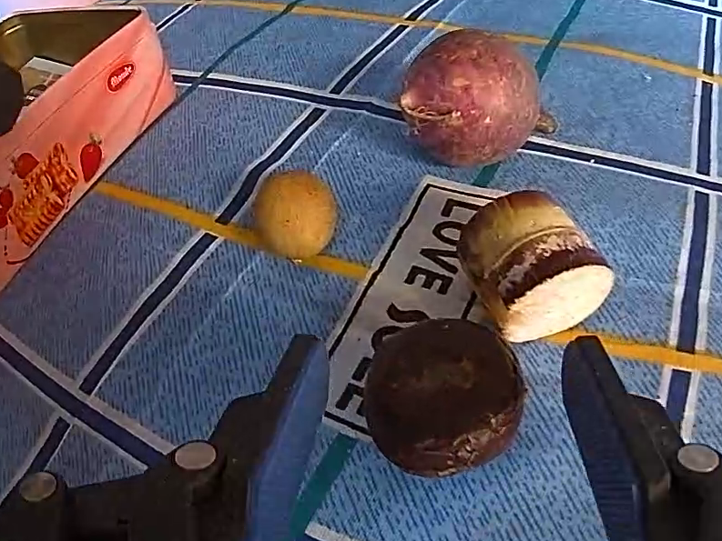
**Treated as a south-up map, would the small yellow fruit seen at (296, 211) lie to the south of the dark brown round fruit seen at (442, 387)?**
Yes

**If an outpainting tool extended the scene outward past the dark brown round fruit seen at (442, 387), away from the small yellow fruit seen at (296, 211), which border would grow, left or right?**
Right

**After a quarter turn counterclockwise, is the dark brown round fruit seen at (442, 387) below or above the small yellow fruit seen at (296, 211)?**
Above

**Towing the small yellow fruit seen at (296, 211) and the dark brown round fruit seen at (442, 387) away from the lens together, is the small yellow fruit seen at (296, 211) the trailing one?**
No

